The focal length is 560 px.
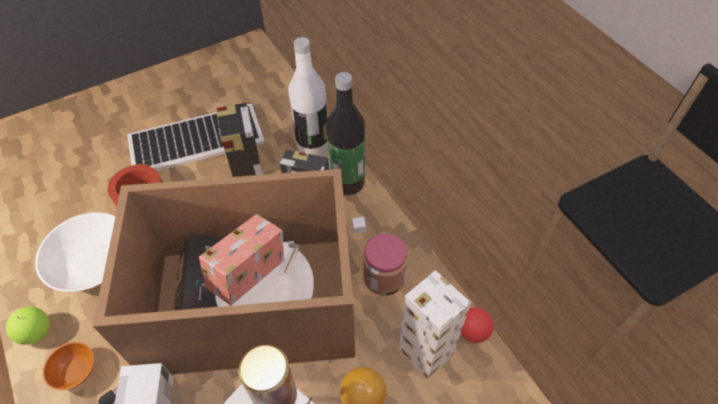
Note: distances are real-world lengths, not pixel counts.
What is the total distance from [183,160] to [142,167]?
0.310 feet

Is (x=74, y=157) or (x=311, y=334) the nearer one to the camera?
(x=311, y=334)

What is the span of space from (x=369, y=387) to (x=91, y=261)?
62.5 cm

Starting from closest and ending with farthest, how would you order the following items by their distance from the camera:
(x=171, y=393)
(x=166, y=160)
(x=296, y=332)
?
(x=296, y=332)
(x=171, y=393)
(x=166, y=160)

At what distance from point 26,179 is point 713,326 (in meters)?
2.229

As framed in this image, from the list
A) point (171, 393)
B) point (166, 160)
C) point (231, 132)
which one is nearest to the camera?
point (171, 393)

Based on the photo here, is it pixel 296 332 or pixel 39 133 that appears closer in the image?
pixel 296 332

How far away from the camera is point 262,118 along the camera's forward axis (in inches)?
53.53

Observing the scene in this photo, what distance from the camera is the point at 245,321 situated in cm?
83.9

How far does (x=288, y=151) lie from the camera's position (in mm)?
1066

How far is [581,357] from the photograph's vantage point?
6.396 feet

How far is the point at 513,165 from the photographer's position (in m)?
2.469

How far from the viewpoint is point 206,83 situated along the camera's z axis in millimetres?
1435

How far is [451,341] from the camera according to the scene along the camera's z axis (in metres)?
0.909

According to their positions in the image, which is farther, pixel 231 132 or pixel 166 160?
pixel 166 160

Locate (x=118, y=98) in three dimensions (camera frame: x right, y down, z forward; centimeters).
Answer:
(-61.0, -26.3, 140.7)

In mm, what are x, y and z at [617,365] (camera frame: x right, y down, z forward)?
(898, 570, 1931)

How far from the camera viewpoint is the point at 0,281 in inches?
43.31

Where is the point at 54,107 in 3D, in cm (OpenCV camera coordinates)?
(-76.1, -23.8, 139.0)

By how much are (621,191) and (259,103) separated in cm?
119.6

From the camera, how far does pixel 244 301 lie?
998 mm

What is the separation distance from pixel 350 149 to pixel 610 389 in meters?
1.385

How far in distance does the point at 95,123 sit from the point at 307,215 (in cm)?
65.5
